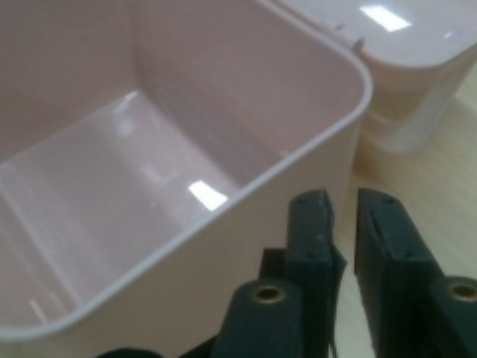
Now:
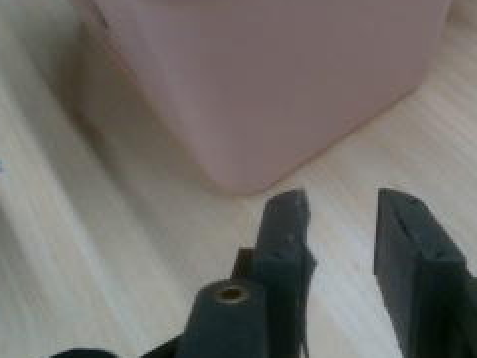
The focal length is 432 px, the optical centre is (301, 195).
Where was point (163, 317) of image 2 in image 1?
out of view
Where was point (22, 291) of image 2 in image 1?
out of view
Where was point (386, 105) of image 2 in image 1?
hidden
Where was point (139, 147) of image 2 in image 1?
hidden
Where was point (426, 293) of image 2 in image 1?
on the gripper
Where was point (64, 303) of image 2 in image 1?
out of view
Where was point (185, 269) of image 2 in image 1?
out of view
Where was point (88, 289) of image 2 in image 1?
out of view
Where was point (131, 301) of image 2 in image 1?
out of view
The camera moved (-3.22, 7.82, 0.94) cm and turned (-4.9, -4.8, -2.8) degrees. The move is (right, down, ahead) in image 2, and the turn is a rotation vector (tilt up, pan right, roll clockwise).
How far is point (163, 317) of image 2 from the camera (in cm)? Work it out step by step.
Same point in image 1: out of view, so can't triangulate
Depth ~ 19.8 cm
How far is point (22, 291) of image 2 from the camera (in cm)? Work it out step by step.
Same point in image 1: out of view, so can't triangulate
Depth ~ 20.5 cm
